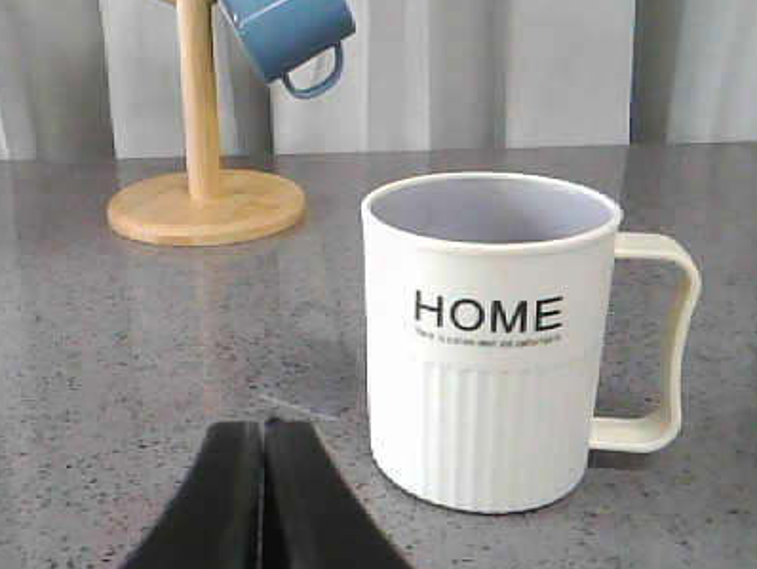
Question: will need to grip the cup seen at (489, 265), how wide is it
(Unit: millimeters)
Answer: Approx. 102 mm

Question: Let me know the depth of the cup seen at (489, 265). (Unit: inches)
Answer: Approx. 10.9 in

